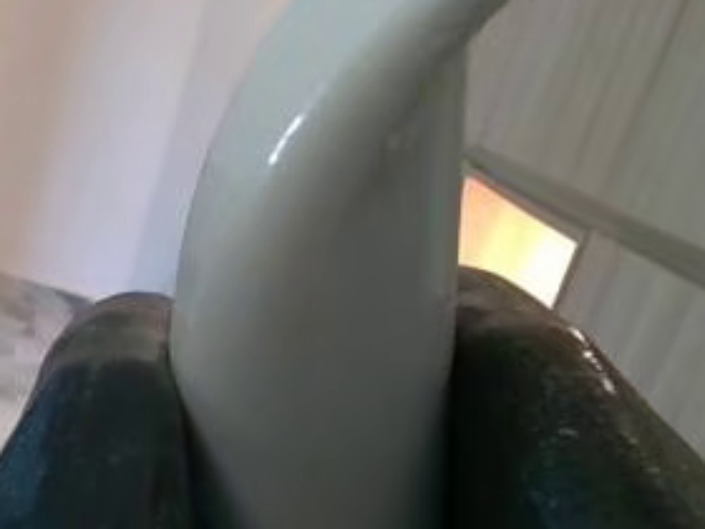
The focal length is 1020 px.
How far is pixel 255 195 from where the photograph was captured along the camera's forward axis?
6.6 cm

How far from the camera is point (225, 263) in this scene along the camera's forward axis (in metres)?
0.07

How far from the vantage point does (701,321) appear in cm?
81.2

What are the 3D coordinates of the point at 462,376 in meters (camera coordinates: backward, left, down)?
(-0.074, -0.007, 0.008)

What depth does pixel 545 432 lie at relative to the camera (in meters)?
0.07

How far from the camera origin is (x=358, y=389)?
2.67 inches

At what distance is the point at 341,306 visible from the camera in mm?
66

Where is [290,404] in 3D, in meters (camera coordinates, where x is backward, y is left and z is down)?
(-0.067, 0.004, 0.009)

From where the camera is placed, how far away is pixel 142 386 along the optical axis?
68mm

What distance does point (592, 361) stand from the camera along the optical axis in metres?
0.07

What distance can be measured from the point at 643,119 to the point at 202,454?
981 mm

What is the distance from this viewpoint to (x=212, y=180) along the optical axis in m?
0.07

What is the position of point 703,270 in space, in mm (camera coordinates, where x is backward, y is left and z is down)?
(-825, -260, 7)
